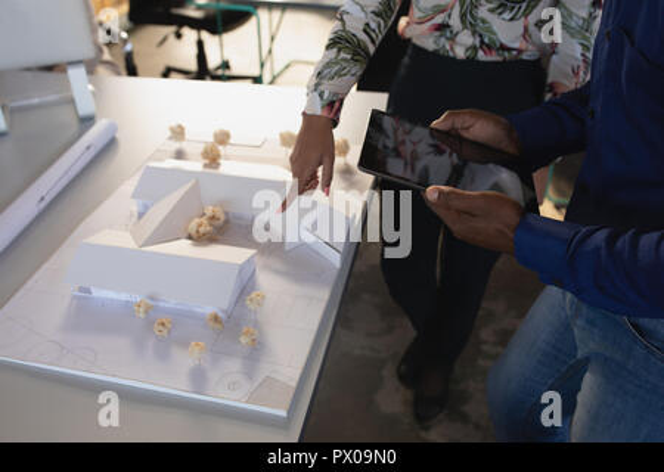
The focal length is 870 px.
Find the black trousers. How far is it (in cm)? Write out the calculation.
Position in the image: (436, 251)
Endpoints: (430, 360), (465, 62)
Size in the image = sqrt((465 - 430)^2 + (360 - 62)^2) = 300 px
Physical size ≈ 78.0 cm
Distance = focal length * physical size / size in the image = 870 * 78.0 / 300 = 226.2 cm
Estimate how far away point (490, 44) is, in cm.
195.9
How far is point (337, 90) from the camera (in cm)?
190.8
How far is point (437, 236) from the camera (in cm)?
225.2
